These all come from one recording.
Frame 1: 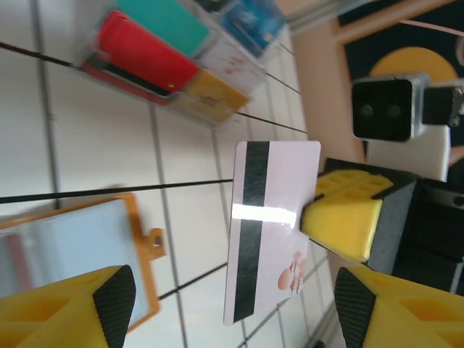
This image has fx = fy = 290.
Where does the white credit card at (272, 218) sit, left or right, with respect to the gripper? right
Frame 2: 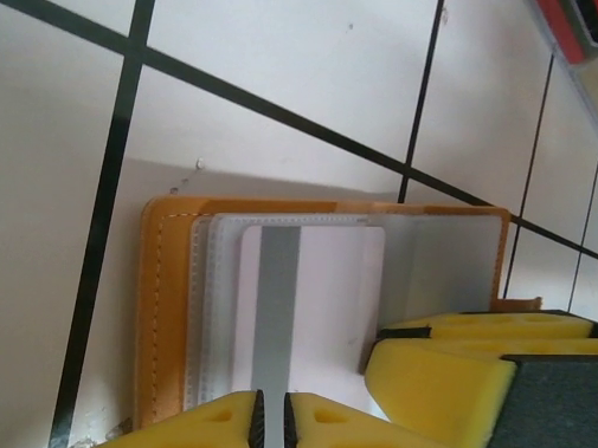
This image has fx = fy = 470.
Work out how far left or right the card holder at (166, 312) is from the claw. It comes to 2.3 centimeters left.
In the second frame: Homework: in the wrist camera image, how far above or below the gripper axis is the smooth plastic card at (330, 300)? Go 0.4 centimeters up.
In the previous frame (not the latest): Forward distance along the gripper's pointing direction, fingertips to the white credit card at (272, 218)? Close to 4.3 centimeters.
